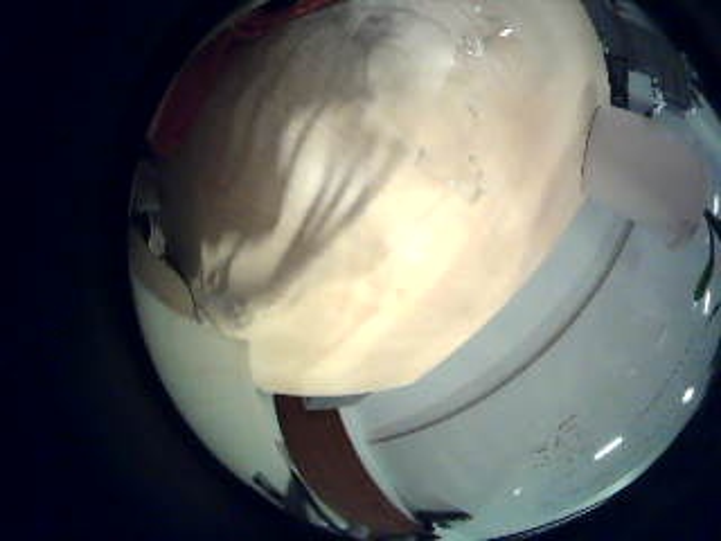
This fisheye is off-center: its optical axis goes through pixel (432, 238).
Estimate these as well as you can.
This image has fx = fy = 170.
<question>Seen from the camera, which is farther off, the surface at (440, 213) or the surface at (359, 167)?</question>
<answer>the surface at (440, 213)</answer>
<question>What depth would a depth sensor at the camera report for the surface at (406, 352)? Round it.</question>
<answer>8 inches</answer>
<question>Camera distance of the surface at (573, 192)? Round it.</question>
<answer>8 inches</answer>
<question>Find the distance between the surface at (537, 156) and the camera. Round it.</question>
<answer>5 inches</answer>
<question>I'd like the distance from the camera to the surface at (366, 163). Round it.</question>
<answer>3 inches</answer>
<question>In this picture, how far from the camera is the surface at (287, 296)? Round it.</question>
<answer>3 inches</answer>
